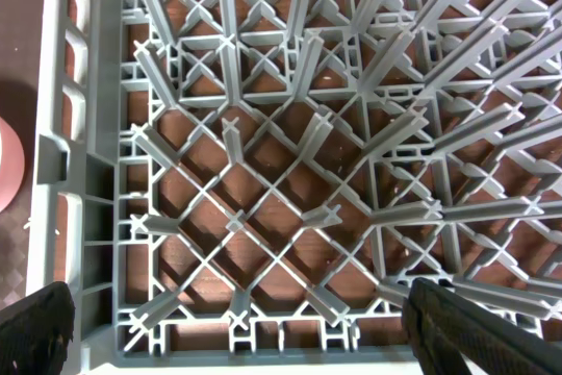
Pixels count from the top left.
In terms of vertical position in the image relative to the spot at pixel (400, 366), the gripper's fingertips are further up.
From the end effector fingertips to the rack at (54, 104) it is 0.167 m.
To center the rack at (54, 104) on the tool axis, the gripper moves 0.105 m left and 0.033 m up.
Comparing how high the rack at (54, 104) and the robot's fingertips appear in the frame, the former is higher.
